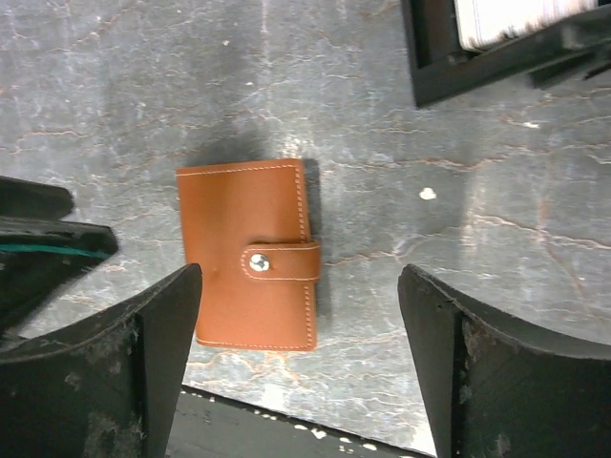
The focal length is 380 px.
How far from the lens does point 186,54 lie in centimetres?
21.2

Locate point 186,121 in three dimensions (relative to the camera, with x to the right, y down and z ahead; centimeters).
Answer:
(-6.9, -6.4, 21.9)

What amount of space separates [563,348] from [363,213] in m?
0.138

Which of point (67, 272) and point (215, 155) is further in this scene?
point (215, 155)

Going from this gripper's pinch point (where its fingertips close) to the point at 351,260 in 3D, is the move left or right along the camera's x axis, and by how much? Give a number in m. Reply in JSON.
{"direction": "right", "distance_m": 0.029}

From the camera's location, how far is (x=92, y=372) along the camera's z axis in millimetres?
74

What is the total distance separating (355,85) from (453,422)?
156mm

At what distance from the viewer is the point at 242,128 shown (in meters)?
0.211

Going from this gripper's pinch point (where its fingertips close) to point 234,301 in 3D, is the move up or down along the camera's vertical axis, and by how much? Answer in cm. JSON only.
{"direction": "down", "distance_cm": 2.2}

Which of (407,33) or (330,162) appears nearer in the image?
(407,33)

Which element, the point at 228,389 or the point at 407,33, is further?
the point at 228,389

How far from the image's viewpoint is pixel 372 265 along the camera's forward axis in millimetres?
205

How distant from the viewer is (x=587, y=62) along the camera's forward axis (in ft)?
0.360

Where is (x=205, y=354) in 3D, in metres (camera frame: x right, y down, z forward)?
(-0.065, 0.082, 0.245)

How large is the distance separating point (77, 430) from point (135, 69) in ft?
0.694

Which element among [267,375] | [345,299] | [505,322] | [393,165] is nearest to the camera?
[505,322]

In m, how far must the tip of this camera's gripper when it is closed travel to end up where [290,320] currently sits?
0.063

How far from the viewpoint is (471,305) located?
0.328 ft

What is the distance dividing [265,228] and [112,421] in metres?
0.127

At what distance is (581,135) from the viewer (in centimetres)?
16.8

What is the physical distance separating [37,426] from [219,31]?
202mm

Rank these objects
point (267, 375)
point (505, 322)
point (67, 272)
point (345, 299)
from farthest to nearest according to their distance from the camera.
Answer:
point (267, 375) > point (345, 299) > point (67, 272) > point (505, 322)

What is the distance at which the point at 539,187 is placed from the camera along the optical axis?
176 millimetres

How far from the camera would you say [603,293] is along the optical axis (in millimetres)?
177

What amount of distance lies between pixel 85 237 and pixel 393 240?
144 millimetres

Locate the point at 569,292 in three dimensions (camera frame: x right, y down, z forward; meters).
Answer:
(0.130, 0.030, 0.181)

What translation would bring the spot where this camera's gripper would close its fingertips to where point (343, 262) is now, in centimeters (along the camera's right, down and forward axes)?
(2.4, 0.1, 6.0)
